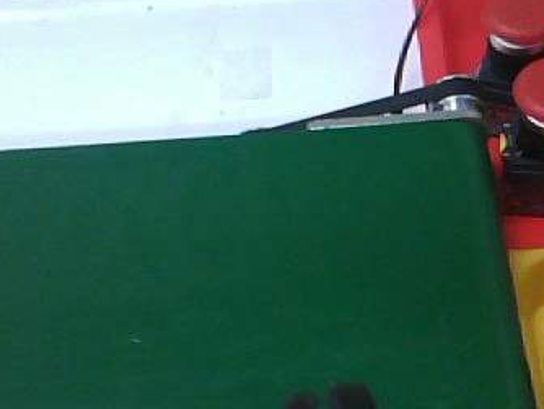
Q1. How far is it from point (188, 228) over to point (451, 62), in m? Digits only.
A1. 0.193

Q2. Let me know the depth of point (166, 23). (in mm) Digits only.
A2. 509

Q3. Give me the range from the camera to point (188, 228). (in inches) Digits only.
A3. 13.0

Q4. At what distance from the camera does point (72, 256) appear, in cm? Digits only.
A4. 32.8

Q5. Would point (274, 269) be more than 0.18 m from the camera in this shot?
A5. Yes.

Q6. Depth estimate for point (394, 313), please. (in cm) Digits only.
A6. 29.6

